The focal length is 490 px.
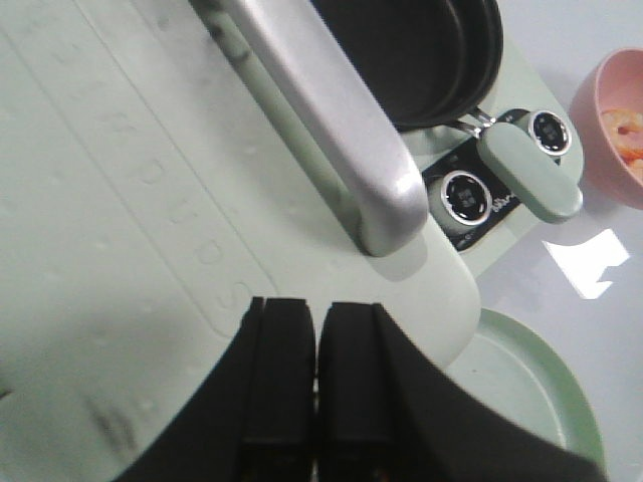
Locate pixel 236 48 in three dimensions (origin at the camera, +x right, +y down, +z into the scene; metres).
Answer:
(-0.032, -0.063, 0.183)

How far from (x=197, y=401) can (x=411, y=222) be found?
0.315 feet

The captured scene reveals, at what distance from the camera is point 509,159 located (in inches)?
10.45

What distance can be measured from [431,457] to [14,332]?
0.493ft

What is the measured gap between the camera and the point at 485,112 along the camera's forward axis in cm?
31.0

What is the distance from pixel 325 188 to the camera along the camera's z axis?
18.3cm

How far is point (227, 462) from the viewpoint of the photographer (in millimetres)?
64

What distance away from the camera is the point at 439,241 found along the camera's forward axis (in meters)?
0.189

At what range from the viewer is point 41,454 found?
0.522ft

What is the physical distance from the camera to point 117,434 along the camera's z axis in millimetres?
163

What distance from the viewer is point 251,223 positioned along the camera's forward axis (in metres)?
0.177

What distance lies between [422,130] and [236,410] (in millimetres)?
242

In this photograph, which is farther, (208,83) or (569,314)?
(569,314)

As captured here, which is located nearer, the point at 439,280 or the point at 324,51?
the point at 324,51

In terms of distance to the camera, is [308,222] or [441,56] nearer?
[308,222]

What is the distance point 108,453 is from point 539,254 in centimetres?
31.9

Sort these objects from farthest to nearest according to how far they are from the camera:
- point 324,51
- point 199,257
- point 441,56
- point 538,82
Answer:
point 538,82 > point 441,56 > point 199,257 > point 324,51

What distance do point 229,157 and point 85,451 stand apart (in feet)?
0.355

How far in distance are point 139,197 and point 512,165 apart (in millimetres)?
190

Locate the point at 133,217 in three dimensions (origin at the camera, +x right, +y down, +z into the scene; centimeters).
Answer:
(-6.5, 0.0, 17.0)

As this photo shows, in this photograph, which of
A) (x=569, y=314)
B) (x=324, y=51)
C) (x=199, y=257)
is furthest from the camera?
(x=569, y=314)

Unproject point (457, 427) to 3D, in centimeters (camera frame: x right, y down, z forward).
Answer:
(1.9, 2.9, 6.9)

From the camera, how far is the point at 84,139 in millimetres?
171
